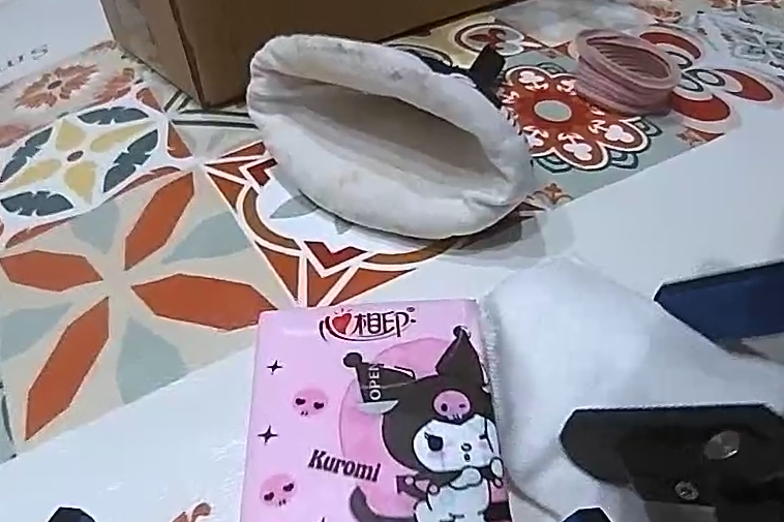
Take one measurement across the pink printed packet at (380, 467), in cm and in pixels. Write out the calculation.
Real size ≈ 4.9 cm
Edge pixels: (245, 475), (500, 461)
Apparent size = √((500 − 245)² + (475 − 461)²) = 255 px
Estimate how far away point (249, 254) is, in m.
0.20
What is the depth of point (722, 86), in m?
0.24
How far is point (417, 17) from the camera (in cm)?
28.6
